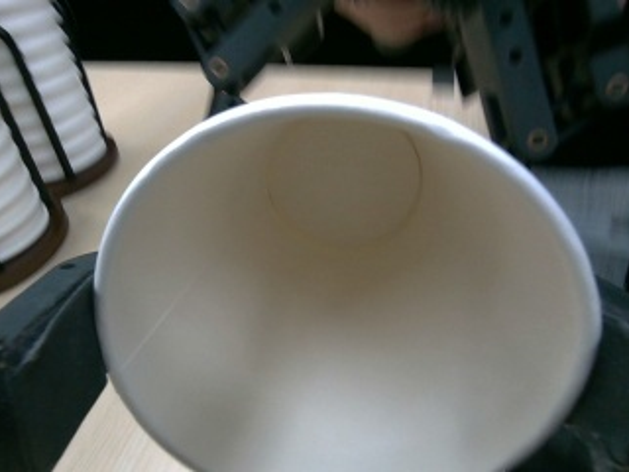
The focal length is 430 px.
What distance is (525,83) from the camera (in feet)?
0.389

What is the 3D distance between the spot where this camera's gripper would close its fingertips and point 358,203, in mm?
22

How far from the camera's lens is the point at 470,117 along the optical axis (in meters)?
0.376

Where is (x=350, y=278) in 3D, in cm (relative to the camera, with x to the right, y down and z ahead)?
(1.0, 1.2, 11.9)

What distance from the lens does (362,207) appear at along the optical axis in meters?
0.119

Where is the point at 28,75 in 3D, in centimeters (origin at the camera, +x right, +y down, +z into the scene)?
(-18.8, -10.6, 26.2)

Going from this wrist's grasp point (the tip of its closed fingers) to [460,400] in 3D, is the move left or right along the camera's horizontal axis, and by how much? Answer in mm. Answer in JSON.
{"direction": "right", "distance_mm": 28}

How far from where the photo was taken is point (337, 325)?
4.13 inches

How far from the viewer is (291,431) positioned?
0.083 metres

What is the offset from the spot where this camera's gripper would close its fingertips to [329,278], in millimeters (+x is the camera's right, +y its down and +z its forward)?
(5, 4, 6)

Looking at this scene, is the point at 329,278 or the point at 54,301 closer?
the point at 54,301

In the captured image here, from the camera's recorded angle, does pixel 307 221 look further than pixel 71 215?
No

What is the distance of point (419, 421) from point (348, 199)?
0.194ft

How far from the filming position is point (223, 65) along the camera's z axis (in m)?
0.128

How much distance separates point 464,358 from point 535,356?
16mm

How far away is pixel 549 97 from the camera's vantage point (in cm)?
12.3

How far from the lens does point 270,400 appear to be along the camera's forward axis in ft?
0.284

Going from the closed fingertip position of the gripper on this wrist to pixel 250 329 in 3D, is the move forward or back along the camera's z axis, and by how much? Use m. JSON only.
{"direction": "back", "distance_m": 0.020}

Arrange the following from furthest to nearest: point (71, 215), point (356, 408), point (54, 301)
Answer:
point (71, 215), point (356, 408), point (54, 301)

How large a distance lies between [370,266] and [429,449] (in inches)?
2.05

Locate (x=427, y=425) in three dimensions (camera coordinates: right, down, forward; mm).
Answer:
(20, 35, 80)

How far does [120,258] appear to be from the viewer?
65 millimetres

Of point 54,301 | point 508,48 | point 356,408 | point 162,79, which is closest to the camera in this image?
point 54,301

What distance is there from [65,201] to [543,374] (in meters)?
0.335

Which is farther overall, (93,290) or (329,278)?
(329,278)

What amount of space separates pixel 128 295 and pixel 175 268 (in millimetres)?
12

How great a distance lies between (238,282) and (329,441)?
38 millimetres
